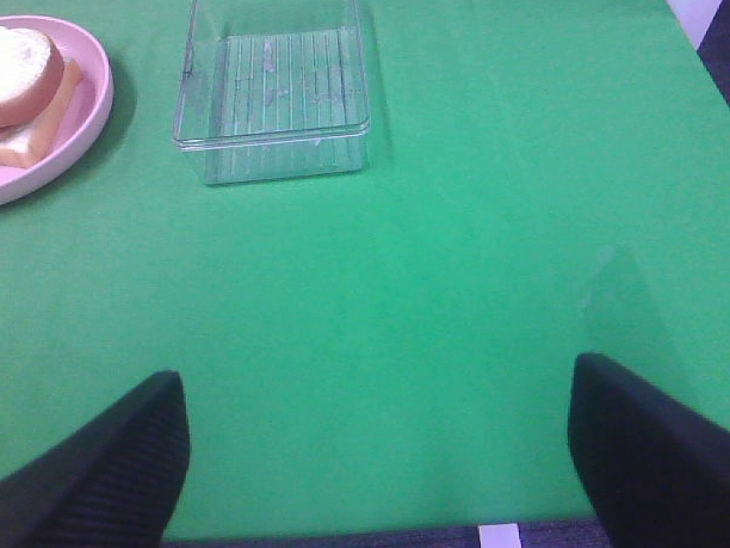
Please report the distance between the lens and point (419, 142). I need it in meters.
It's about 0.449 meters away.

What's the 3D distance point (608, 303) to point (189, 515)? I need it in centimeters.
I'd say 26.8 centimeters.

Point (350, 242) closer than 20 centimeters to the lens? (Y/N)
N

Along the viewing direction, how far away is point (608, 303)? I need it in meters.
Its depth is about 0.368 meters.

